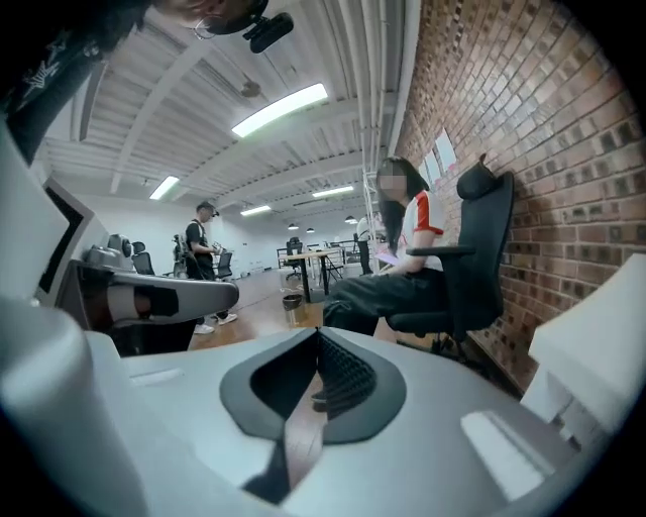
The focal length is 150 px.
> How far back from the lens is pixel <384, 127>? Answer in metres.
That's 2.079 m.
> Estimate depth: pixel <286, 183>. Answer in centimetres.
The camera is 359.3 cm from pixel <286, 183>.
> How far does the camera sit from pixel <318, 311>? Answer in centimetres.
Roughly 184.2 cm from the viewpoint.
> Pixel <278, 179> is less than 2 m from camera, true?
No
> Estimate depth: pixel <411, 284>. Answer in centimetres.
About 51.3 cm.
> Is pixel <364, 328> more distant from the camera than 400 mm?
Yes
